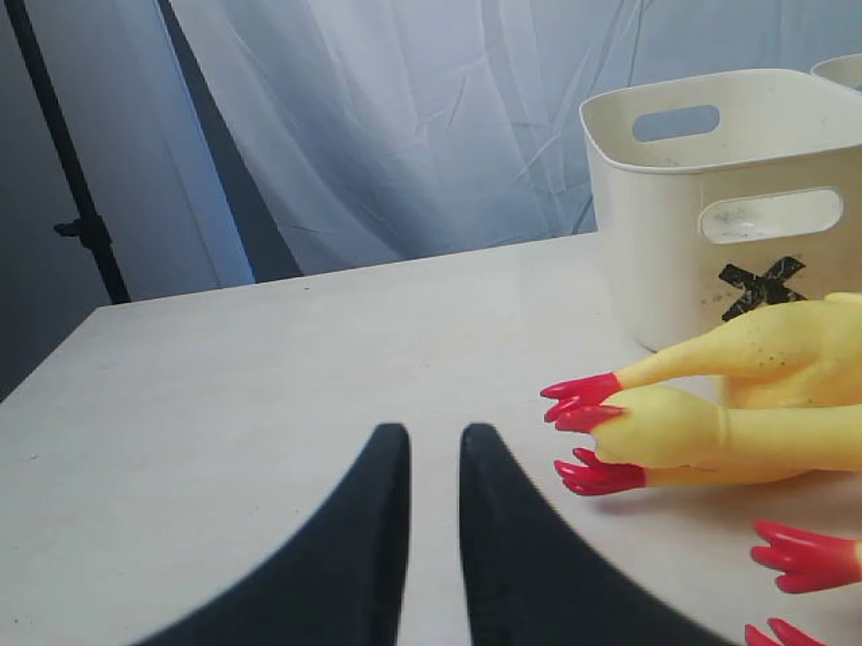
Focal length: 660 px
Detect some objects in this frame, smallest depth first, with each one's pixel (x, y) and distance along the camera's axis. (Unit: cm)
- yellow rubber chicken: [807, 561]; 24.0 cm
- yellow rubber chicken: [791, 373]; 33.6 cm
- beige plastic bin: [701, 232]; 40.6 cm
- beige plastic bin: [846, 70]; 56.2 cm
- black metal stand: [89, 228]; 80.6 cm

